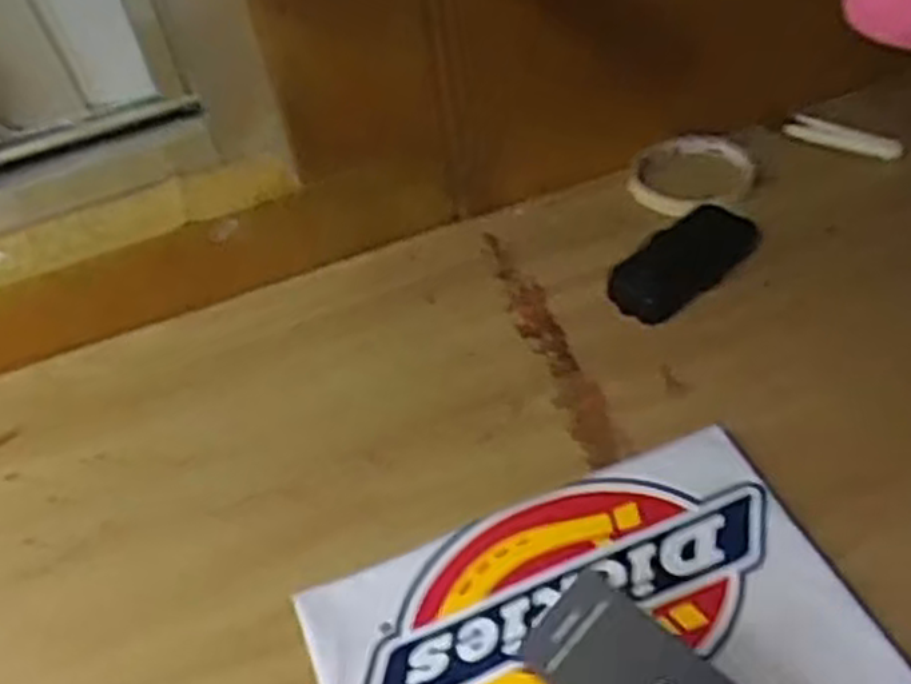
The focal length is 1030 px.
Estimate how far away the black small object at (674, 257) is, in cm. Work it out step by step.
Edges: (618, 309), (748, 218)
Actual size ≈ 10.6 cm
Size in pixels = sqrt((748 - 618)^2 + (309 - 218)^2) = 159 px
Distance from the camera = focal length * actual size / size in pixels = 1030 * 10.6 / 159 = 68.7 cm
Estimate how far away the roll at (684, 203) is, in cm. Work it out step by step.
Edges: (627, 186), (756, 164)
Actual size ≈ 9.4 cm
Size in pixels = sqrt((756 - 627)^2 + (186 - 164)^2) = 131 px
Distance from the camera = focal length * actual size / size in pixels = 1030 * 9.4 / 131 = 73.9 cm
